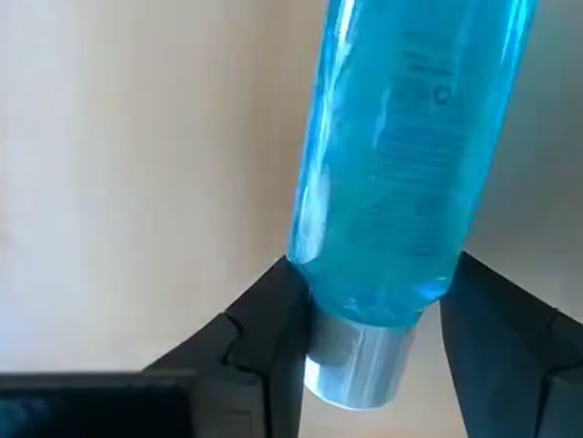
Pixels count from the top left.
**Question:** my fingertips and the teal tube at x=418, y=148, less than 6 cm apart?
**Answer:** Yes.

